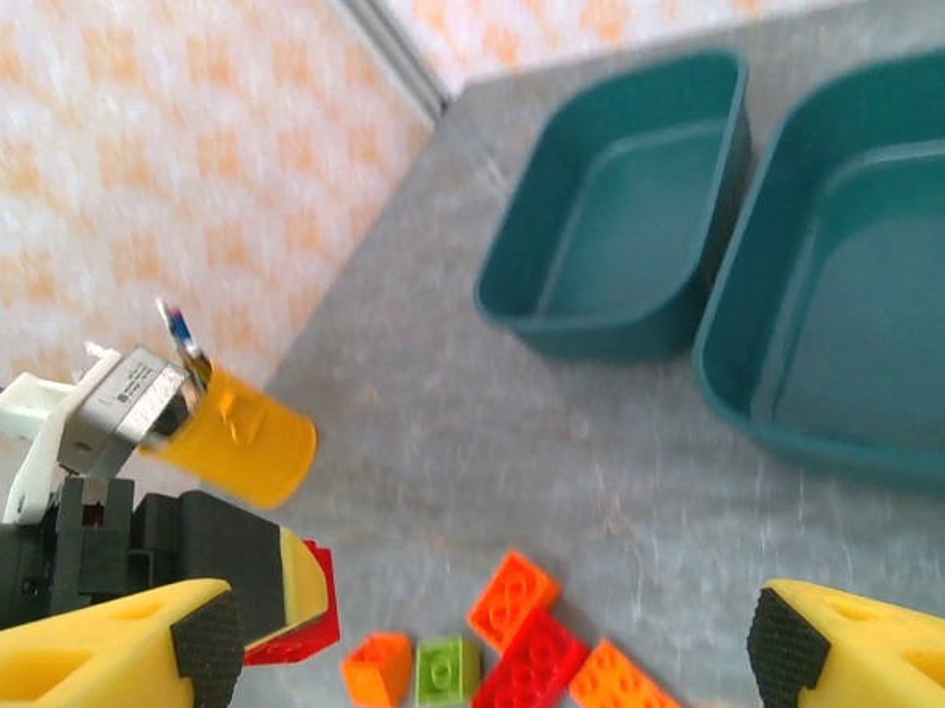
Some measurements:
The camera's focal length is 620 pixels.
For the gripper to line itself up with the small orange lego at x=378, y=667, does it need to move left or right?
left
Across the image, toward the red lego at x=520, y=694, which way does the small orange lego at x=378, y=667 need to go? Left or right?
right
gripper needs to back off from the small orange lego at x=378, y=667 — up or down in the frame?
up
Will moving the gripper forward by 8cm overshoot the small orange lego at x=378, y=667 at the fingertips?
no
